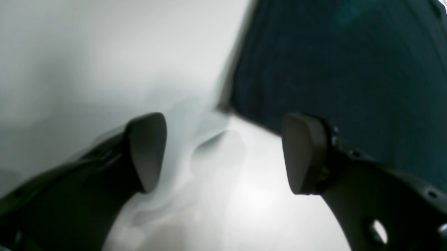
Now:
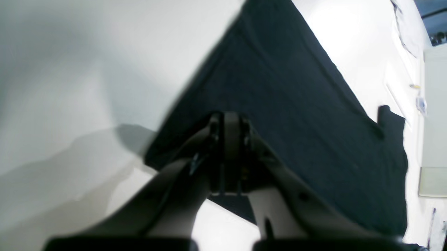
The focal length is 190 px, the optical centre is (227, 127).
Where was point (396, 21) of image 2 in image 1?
out of view
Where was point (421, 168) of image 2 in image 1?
out of view
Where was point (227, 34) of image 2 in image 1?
out of view
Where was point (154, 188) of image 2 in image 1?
on the gripper
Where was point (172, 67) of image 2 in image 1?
out of view
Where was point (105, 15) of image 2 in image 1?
out of view
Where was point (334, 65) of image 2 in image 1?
out of view
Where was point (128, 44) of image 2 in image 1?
out of view
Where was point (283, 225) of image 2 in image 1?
on the gripper
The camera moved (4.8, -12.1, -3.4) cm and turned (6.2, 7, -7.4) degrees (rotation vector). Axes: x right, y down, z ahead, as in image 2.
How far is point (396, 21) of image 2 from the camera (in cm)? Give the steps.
In image 1: out of view, so can't triangulate
Depth: about 58.7 cm
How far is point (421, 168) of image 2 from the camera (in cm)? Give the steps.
In image 1: out of view, so can't triangulate
Depth: about 63.0 cm
